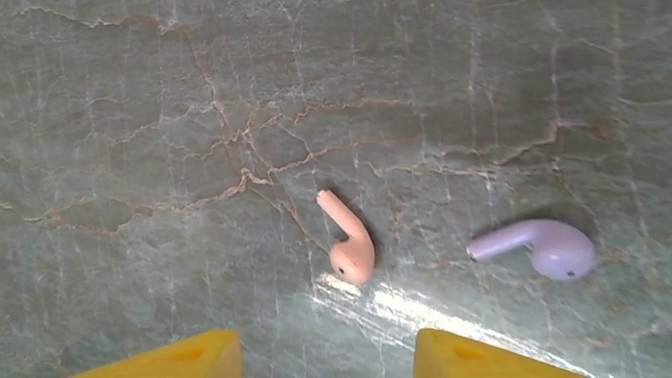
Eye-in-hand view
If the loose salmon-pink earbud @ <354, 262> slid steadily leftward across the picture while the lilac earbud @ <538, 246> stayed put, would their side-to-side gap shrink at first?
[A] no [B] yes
[A]
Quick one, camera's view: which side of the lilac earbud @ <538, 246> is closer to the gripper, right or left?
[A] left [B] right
[A]
